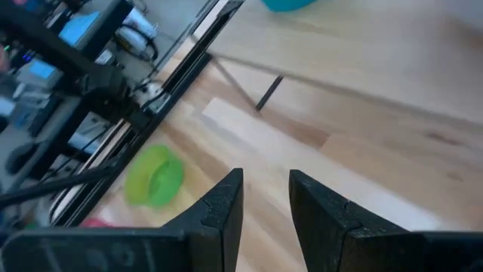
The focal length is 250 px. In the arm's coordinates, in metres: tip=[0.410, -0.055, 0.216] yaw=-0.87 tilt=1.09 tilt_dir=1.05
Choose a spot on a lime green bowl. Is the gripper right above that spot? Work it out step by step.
Lime green bowl: at (155, 175)
Going straight down, the gripper lands at: (369, 255)
Gap right in the image ≈ -0.361 m
Gap up in the image ≈ 0.182 m
Image right, in the arm's axes = (cos(yaw), sin(yaw)) = (cos(-0.87), sin(-0.87)) = (0.645, -0.764)
Image up, in the arm's axes = (-sin(yaw), cos(yaw)) = (0.764, 0.645)
Move = gap right × image right + gap up × image up = -0.361 × (0.645, -0.764) + 0.182 × (0.764, 0.645) = (-0.094, 0.393) m
New position = tip + move = (0.410, -0.055) + (-0.094, 0.393) = (0.316, 0.338) m
Distance to move = √((-0.094)² + 0.393²) = 0.404 m
Lined up (within 0.02 m)? 0.404 ≥ 0.02, so no
